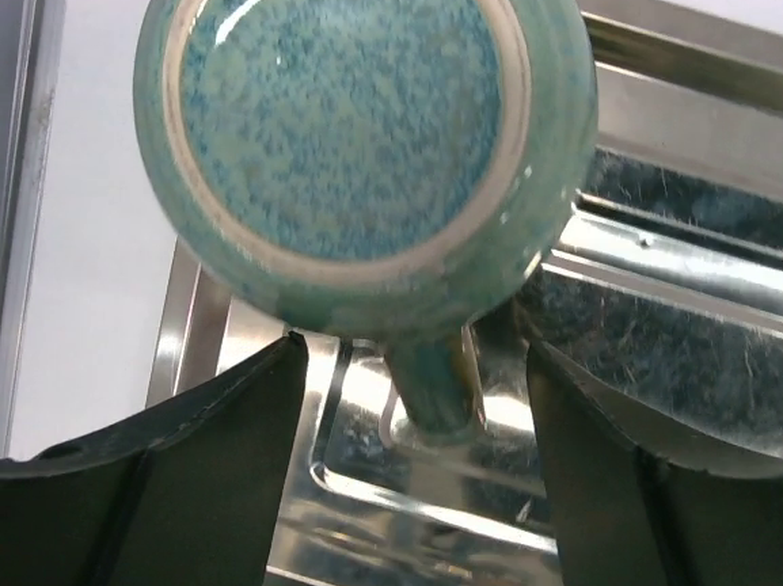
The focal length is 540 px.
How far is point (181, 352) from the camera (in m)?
0.20
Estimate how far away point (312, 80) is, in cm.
10.2
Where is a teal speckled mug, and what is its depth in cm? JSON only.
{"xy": [360, 107], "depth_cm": 10.2}
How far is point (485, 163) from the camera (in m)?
0.10
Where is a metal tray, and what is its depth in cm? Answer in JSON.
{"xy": [706, 297], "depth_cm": 18.5}
